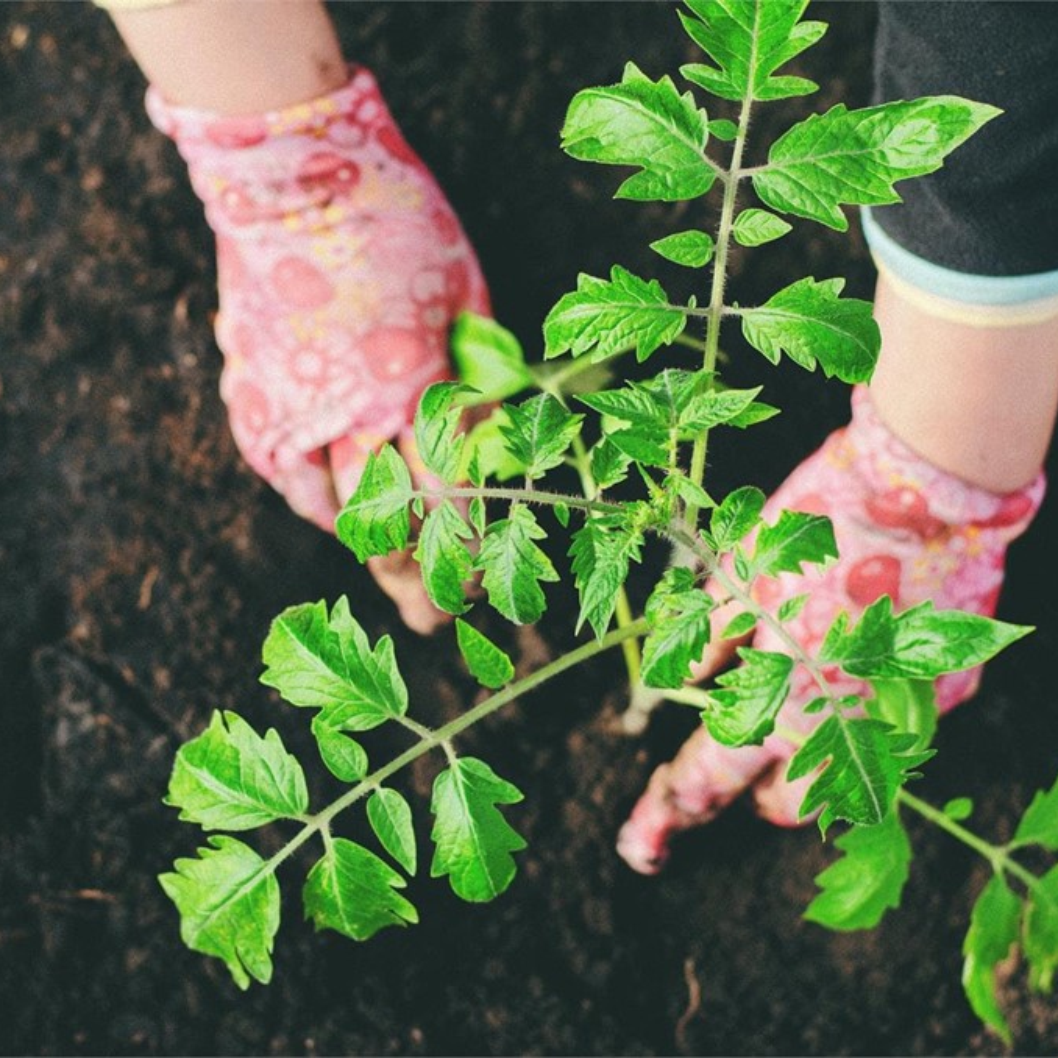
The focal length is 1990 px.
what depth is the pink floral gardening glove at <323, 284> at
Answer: 75.1 cm
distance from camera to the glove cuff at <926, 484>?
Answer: 69.7 cm
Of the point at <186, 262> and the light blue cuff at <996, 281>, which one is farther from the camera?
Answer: the point at <186, 262>
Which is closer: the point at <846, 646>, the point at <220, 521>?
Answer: the point at <846, 646>
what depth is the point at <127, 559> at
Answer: 79.1 cm
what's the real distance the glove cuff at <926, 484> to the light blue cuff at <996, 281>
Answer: 8.2 cm
